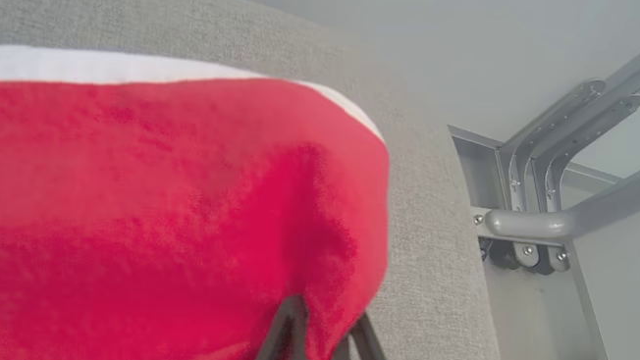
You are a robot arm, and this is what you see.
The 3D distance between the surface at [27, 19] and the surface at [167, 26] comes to 7 centimetres.
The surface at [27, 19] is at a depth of 22 centimetres.
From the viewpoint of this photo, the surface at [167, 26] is 26 centimetres away.
